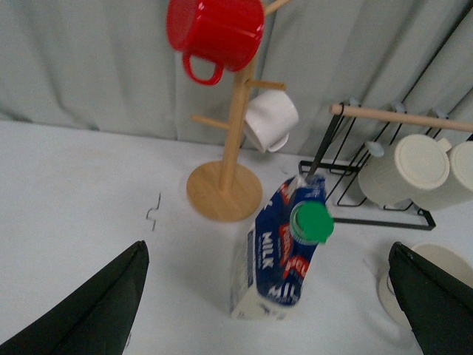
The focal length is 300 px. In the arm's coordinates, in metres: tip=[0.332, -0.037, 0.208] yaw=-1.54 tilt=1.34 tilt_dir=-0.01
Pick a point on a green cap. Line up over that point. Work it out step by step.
Green cap: at (314, 221)
Spot straight below the gripper: below the image
Offset right in the image ≈ 0.062 m
Offset up in the image ≈ 0.080 m
Image right, in the arm's axes = (cos(yaw), sin(yaw)) = (cos(-1.54), sin(-1.54)) = (0.031, -1.000)
Image up, in the arm's axes = (-sin(yaw), cos(yaw)) = (1.000, 0.031)
Move = offset right × image right + offset up × image up = 0.062 × (0.031, -1.000) + 0.080 × (1.000, 0.031) = (0.082, -0.060) m
Goal = tip + move = (0.332, -0.037) + (0.082, -0.060) = (0.414, -0.097) m
Distance to move = √(0.082² + (-0.060)²) = 0.102 m
Lined up before the move (within 0.02 m)? 0.102 ≥ 0.02, so no
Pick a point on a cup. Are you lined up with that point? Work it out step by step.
Cup: at (271, 112)
Spot straight below the gripper: below the image
Offset right in the image ≈ 0.056 m
Offset up in the image ≈ 0.288 m
Image right, in the arm's axes = (cos(yaw), sin(yaw)) = (cos(-1.54), sin(-1.54)) = (0.031, -1.000)
Image up, in the arm's axes = (-sin(yaw), cos(yaw)) = (1.000, 0.031)
Move = offset right × image right + offset up × image up = 0.056 × (0.031, -1.000) + 0.288 × (1.000, 0.031) = (0.290, -0.047) m
Goal = tip + move = (0.332, -0.037) + (0.290, -0.047) = (0.622, -0.084) m
Distance to move = √(0.290² + (-0.047)²) = 0.294 m
Lined up (within 0.02 m)? 0.294 ≥ 0.02, so no
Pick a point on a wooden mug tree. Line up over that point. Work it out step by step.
Wooden mug tree: at (224, 190)
Spot straight below the gripper: below the image
Offset right in the image ≈ 0.015 m
Offset up in the image ≈ 0.279 m
Image right, in the arm's axes = (cos(yaw), sin(yaw)) = (cos(-1.54), sin(-1.54)) = (0.031, -1.000)
Image up, in the arm's axes = (-sin(yaw), cos(yaw)) = (1.000, 0.031)
Move = offset right × image right + offset up × image up = 0.015 × (0.031, -1.000) + 0.279 × (1.000, 0.031) = (0.279, -0.006) m
Goal = tip + move = (0.332, -0.037) + (0.279, -0.006) = (0.611, -0.043) m
Distance to move = √(0.279² + (-0.006)²) = 0.279 m
Lined up before the move (within 0.02 m)? 0.279 ≥ 0.02, so no
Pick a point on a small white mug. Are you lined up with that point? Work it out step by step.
Small white mug: at (455, 191)
Spot straight below the gripper: below the image
Offset right in the image ≈ 0.312 m
Offset up in the image ≈ 0.216 m
Image right, in the arm's axes = (cos(yaw), sin(yaw)) = (cos(-1.54), sin(-1.54)) = (0.031, -1.000)
Image up, in the arm's axes = (-sin(yaw), cos(yaw)) = (1.000, 0.031)
Move = offset right × image right + offset up × image up = 0.312 × (0.031, -1.000) + 0.216 × (1.000, 0.031) = (0.226, -0.305) m
Goal = tip + move = (0.332, -0.037) + (0.226, -0.305) = (0.558, -0.342) m
Distance to move = √(0.226² + (-0.305)²) = 0.380 m
Lined up (within 0.02 m)? 0.380 ≥ 0.02, so no
